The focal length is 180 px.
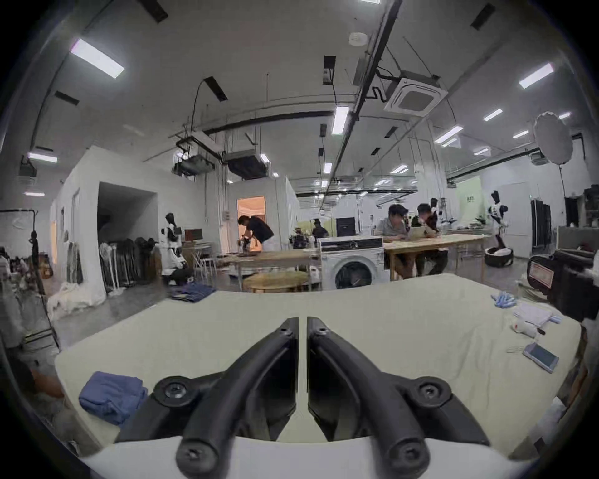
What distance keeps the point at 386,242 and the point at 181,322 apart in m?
2.127

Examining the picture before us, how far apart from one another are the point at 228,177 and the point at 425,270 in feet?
22.812

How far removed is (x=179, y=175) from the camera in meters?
5.022

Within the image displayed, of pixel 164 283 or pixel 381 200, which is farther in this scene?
pixel 381 200

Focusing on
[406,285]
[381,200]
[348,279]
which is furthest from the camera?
[381,200]

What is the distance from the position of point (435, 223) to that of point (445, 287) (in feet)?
5.810

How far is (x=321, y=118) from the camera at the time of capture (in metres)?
5.851

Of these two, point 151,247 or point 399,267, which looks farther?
point 151,247

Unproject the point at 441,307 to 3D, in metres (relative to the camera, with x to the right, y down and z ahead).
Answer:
(0.640, 0.304, 0.601)

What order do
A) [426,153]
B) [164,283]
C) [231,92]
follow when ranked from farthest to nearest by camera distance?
[426,153] → [231,92] → [164,283]

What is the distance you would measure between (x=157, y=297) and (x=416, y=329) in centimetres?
371.4

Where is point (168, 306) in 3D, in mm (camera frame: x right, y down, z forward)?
(-745, 379, 786)

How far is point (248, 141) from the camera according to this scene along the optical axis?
6.986m

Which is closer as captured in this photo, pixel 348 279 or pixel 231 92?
pixel 348 279

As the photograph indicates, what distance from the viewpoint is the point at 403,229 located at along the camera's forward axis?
7.141 ft

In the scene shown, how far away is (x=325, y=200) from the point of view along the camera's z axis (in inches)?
339.02

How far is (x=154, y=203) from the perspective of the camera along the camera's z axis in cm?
381.3

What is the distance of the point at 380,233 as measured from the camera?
2.272m

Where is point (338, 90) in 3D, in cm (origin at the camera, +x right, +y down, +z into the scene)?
(119.3, -468.7, 418.8)

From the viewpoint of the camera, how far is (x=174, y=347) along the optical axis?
1.468ft

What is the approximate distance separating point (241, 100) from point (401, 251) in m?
6.061

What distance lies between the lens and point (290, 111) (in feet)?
16.444

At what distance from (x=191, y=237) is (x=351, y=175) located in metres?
7.810
